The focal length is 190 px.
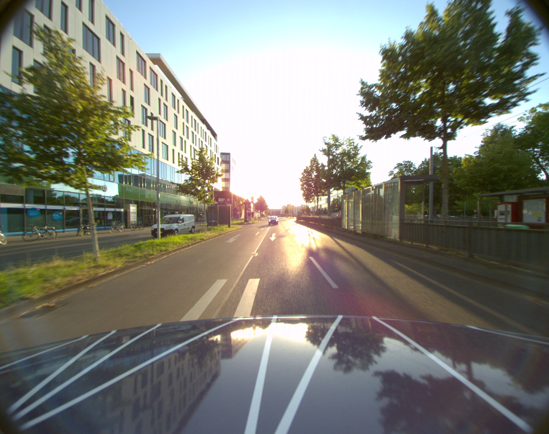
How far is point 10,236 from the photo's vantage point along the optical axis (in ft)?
45.6

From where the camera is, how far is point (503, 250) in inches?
165

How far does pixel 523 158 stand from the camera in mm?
13904

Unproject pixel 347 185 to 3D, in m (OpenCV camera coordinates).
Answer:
(6.19, -2.84, 16.57)

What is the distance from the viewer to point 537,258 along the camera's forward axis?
3.65 m

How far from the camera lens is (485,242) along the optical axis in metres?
4.62

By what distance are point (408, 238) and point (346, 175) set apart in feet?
27.9

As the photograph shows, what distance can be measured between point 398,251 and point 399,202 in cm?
196

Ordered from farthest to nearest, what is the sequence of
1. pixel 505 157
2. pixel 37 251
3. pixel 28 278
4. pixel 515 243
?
pixel 505 157 → pixel 37 251 → pixel 28 278 → pixel 515 243

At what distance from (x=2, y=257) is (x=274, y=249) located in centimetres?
1202

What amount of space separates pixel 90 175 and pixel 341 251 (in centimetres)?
953

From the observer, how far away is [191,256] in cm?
840

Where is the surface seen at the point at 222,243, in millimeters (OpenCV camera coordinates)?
(-3330, 1542, 12160)

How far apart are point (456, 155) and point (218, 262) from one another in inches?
2492

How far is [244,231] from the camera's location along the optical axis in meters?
21.1

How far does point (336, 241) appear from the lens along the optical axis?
38.6 feet

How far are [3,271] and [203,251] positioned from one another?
6389mm

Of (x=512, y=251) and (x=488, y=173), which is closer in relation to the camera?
(x=512, y=251)

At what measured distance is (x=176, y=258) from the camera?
8.22 m

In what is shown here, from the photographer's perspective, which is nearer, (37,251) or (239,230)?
(37,251)

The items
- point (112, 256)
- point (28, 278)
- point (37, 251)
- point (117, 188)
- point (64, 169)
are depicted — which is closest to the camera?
point (28, 278)

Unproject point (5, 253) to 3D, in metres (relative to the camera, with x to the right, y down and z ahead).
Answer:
(-13.16, 1.66, 9.39)

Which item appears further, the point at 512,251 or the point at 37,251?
the point at 37,251
